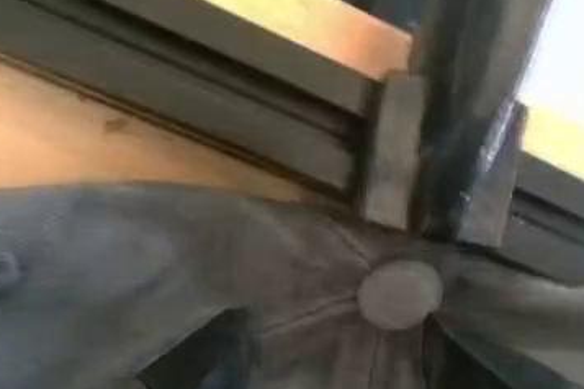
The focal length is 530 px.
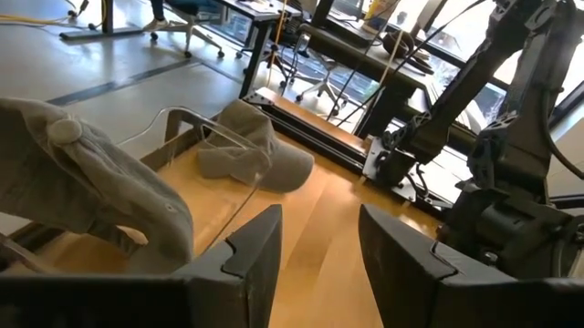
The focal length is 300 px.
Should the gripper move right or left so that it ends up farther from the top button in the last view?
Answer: right
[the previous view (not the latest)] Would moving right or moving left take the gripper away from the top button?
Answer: left
